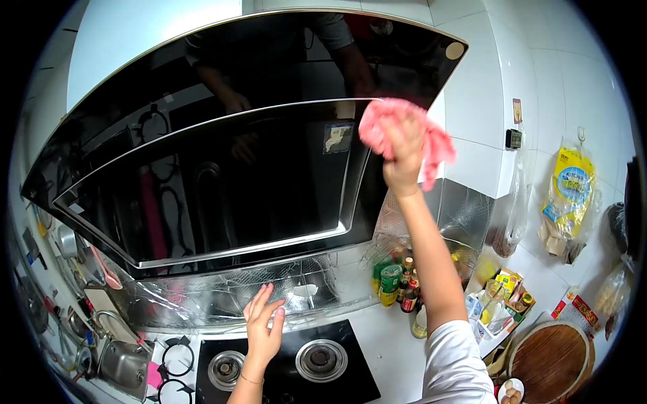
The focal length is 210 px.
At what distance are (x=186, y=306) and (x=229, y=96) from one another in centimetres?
88.4

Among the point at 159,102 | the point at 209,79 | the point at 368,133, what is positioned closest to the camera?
the point at 368,133

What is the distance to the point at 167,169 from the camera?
904 millimetres

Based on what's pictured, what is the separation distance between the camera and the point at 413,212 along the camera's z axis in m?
0.331

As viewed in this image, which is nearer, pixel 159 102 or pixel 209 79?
pixel 209 79

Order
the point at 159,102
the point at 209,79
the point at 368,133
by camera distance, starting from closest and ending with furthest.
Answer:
the point at 368,133 → the point at 209,79 → the point at 159,102

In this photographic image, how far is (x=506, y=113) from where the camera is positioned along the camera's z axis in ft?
1.216

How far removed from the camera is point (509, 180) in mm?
478

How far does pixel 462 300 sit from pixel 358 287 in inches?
24.44

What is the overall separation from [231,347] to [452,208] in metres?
1.126

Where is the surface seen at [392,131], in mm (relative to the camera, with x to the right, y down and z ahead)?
(94, -106, 259)

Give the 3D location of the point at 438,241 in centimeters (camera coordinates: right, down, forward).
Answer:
(19.7, 5.7, 31.7)

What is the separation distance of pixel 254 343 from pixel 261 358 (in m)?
0.034

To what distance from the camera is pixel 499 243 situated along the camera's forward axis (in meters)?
0.537

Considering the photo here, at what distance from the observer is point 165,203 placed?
0.935 metres

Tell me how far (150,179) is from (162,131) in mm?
297

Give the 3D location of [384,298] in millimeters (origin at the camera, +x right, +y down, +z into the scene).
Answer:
(262, 386, 810)

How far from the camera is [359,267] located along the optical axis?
2.610 feet

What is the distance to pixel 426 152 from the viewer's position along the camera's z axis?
0.301 metres

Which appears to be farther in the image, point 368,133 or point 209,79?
point 209,79

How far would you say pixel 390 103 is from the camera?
0.241m

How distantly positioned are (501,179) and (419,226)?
43.1cm
